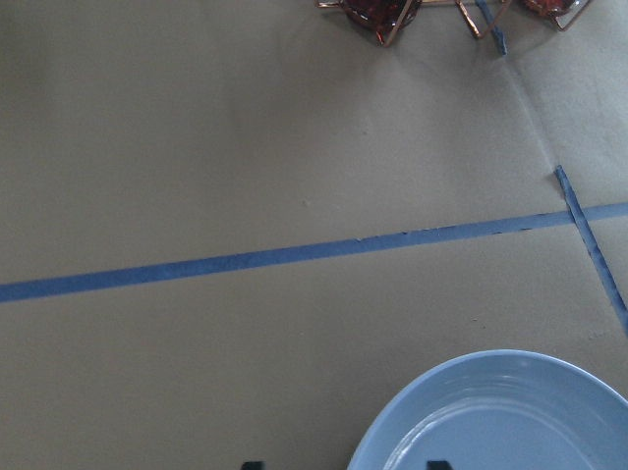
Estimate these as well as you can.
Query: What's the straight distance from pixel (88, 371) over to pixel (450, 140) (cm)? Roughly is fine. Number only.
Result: 27
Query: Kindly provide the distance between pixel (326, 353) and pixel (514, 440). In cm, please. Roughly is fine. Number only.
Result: 11
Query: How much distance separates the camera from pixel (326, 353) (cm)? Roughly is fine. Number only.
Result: 25
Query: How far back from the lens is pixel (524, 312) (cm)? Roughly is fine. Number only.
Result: 28
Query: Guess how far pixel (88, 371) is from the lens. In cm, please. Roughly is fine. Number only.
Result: 22
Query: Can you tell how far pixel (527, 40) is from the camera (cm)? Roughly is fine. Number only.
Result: 38
